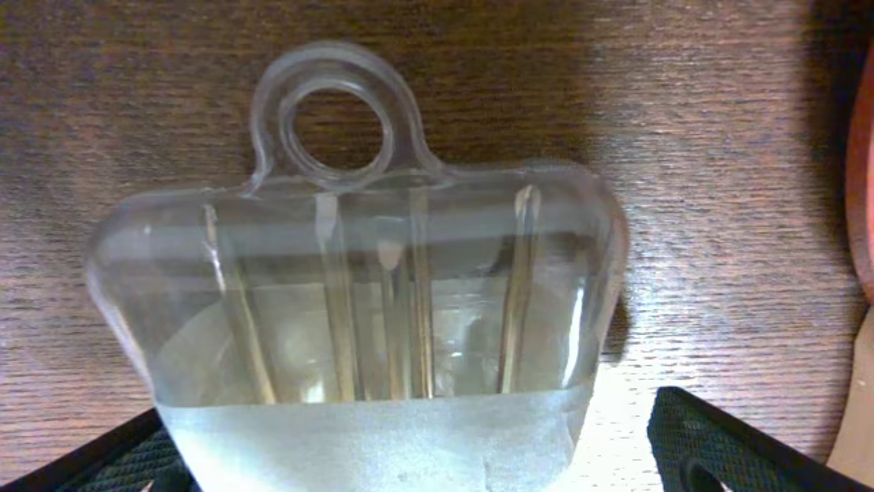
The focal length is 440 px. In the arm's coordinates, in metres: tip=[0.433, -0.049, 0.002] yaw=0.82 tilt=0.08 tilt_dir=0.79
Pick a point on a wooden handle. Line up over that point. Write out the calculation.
Wooden handle: at (851, 459)
Spot straight below the gripper: (428, 372)
Error right in the picture ≈ 0.114 m
Error up in the picture ≈ -0.032 m
Picture right, in the arm's axes = (cos(yaw), sin(yaw)) = (cos(0.82), sin(0.82)) = (0.682, 0.731)
Picture up, in the arm's axes = (-sin(yaw), cos(yaw)) = (-0.731, 0.682)
Move = error right × picture right + error up × picture up = 0.114 × (0.682, 0.731) + (-0.032) × (-0.731, 0.682) = (0.101, 0.062) m
Goal = tip + move = (0.433, -0.049) + (0.101, 0.062) = (0.534, 0.013) m
Length of the move = √(0.101² + 0.062²) = 0.119 m
Lined up before moving (within 0.02 m)? 0.119 ≥ 0.02, so no
